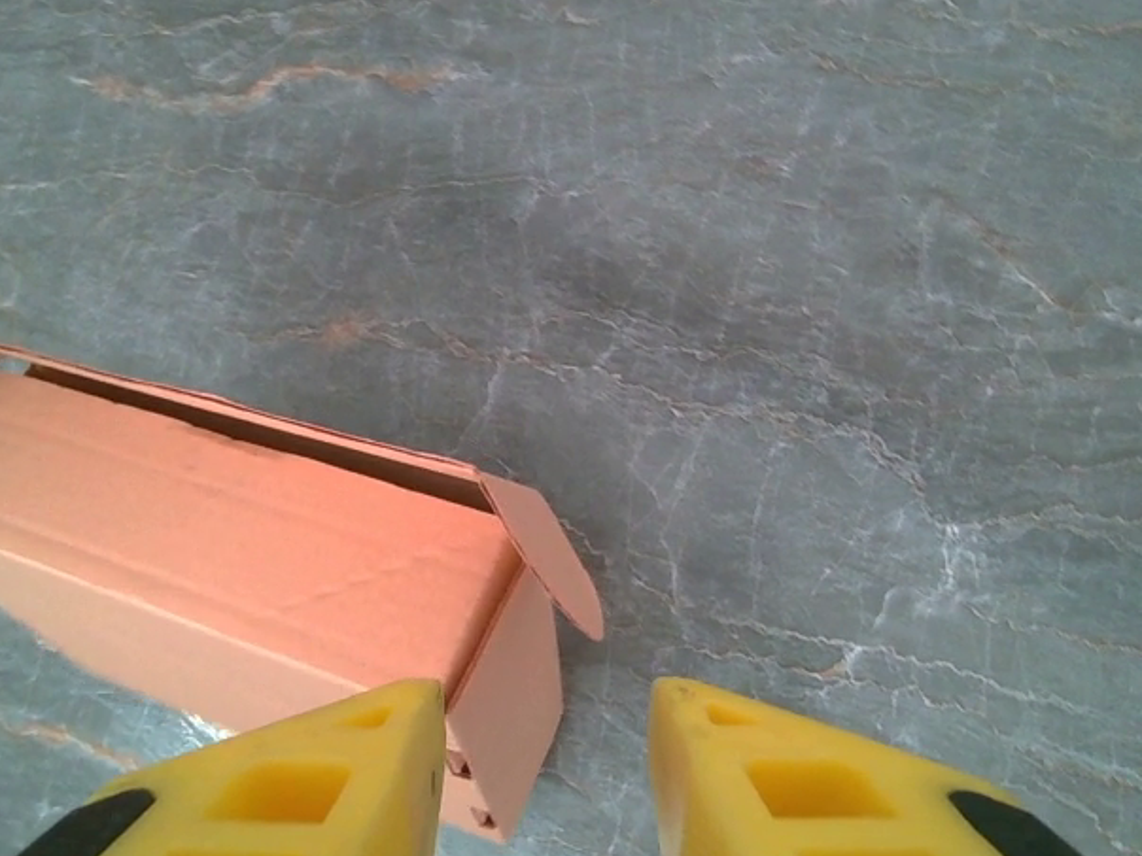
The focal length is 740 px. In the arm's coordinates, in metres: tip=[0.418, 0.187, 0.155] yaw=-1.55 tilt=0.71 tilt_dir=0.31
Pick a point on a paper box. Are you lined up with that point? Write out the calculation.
Paper box: pixel (248, 565)
Spot straight below the gripper: (653, 647)
Error right in the picture ≈ -0.067 m
Error up in the picture ≈ 0.020 m
Picture right, in the arm's axes = (cos(yaw), sin(yaw)) = (cos(-1.55), sin(-1.55)) = (0.021, -1.000)
Picture up, in the arm's axes = (-sin(yaw), cos(yaw)) = (1.000, 0.021)
Move = error right × picture right + error up × picture up = -0.067 × (0.021, -1.000) + 0.020 × (1.000, 0.021) = (0.019, 0.067) m
Target = tip + move = (0.418, 0.187) + (0.019, 0.067) = (0.437, 0.254) m
Distance to move = √(0.019² + 0.067²) = 0.070 m
Lined up (within 0.02 m)? 0.070 ≥ 0.02, so no
